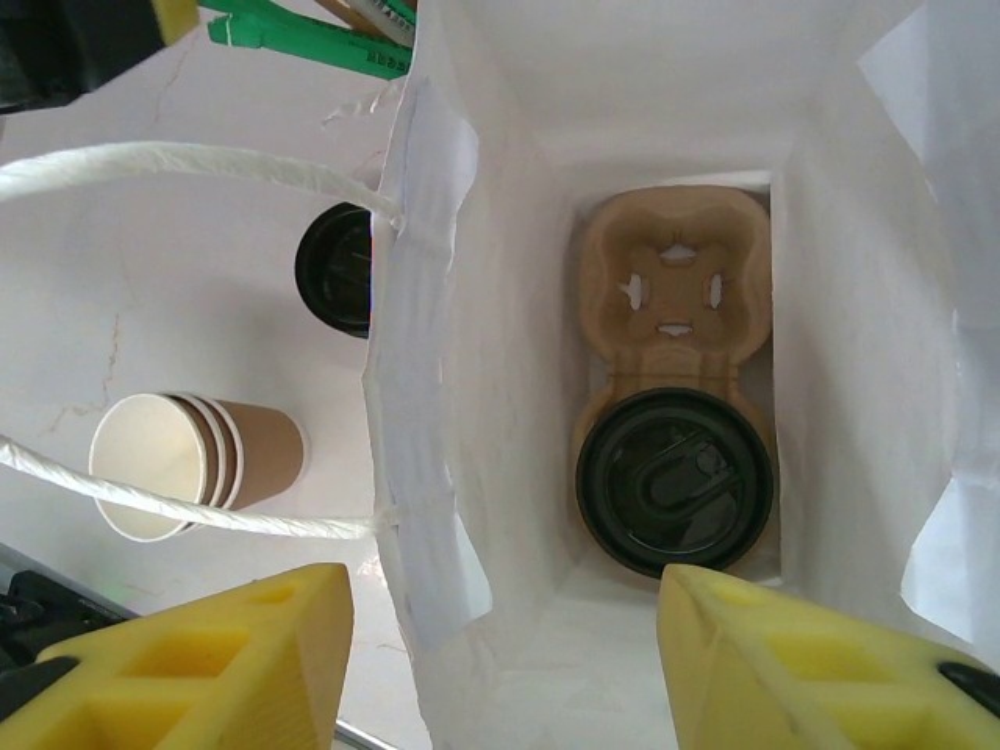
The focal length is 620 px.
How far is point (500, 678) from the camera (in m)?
0.19
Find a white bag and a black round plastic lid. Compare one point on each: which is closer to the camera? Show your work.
White bag: at (557, 105), depth ≈ 23.6 cm
Black round plastic lid: at (675, 480), depth ≈ 27.4 cm
Depths: 23.6 < 27.4
Closer: white bag
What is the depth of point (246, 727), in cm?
5.9
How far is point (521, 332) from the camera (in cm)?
28.3
